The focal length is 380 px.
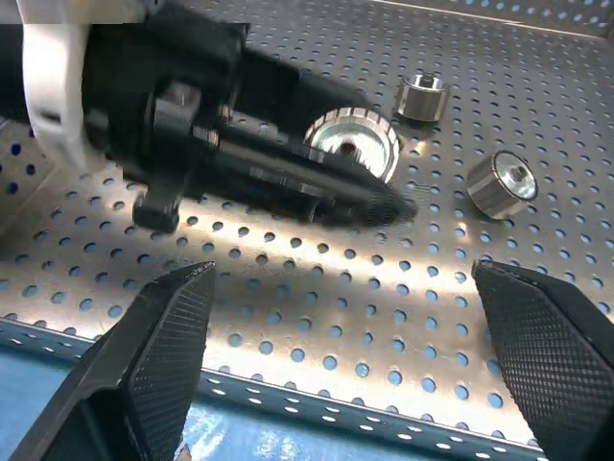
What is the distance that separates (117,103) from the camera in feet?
0.340

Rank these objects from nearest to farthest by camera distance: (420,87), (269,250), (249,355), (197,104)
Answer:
1. (197,104)
2. (249,355)
3. (269,250)
4. (420,87)

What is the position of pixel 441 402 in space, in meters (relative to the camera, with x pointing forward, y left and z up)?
(0.169, -0.063, -0.078)

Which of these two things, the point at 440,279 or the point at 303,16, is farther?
the point at 303,16

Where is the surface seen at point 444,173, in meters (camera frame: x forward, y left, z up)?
(0.257, -0.097, 0.038)

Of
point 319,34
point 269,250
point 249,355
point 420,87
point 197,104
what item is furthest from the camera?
point 319,34

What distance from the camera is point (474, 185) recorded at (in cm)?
23.0

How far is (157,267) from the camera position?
0.199 meters

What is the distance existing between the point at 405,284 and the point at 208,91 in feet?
0.467

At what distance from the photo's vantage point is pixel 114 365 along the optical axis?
0.061m

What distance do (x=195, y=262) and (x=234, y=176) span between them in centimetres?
9.9

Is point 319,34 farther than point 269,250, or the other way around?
point 319,34

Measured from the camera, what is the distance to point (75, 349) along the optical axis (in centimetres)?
15.2

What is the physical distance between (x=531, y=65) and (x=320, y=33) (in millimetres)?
200

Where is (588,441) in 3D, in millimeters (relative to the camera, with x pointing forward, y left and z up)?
(63, -48, -35)

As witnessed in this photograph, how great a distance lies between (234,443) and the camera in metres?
0.157

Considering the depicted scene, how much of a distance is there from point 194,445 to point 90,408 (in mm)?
116

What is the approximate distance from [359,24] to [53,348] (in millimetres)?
372

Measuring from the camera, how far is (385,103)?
0.300 meters

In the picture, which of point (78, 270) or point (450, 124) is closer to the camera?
point (78, 270)

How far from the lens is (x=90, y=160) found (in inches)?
4.52

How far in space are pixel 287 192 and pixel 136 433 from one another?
3.02 inches

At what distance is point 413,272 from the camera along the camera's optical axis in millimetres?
208
